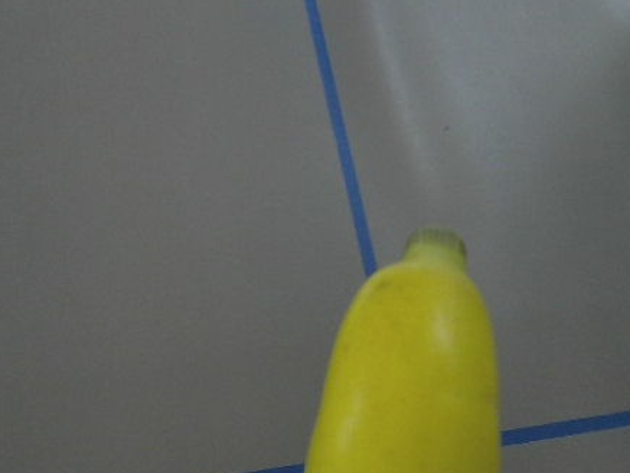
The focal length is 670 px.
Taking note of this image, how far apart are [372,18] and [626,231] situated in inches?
10.72

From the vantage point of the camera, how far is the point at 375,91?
54.7 cm

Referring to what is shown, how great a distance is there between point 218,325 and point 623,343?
0.944 feet

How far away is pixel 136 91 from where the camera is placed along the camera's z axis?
530mm

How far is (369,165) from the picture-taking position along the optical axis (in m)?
0.518

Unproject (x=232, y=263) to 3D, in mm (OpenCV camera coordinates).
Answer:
(-59, 19, 477)

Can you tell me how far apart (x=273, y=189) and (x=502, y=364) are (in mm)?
208

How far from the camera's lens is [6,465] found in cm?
41.2

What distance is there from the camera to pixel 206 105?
1.737 feet

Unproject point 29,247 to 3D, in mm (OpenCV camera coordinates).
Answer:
(-200, 8, 471)

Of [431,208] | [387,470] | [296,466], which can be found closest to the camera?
[387,470]

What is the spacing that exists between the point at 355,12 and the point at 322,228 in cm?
20.7

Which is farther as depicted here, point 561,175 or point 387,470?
point 561,175

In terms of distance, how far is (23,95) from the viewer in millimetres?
521

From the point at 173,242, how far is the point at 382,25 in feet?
0.860

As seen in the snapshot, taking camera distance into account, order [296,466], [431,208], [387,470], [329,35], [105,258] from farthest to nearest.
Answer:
[329,35], [431,208], [105,258], [296,466], [387,470]

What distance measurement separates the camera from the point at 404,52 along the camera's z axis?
0.565 metres

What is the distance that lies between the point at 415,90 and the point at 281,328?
0.230 meters

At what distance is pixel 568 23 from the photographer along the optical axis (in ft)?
1.948

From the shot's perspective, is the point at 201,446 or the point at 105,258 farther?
the point at 105,258

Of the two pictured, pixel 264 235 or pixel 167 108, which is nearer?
pixel 264 235

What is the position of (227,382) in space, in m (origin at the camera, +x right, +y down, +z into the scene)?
(-0.058, 0.097, 0.442)

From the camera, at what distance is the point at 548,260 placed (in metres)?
0.497
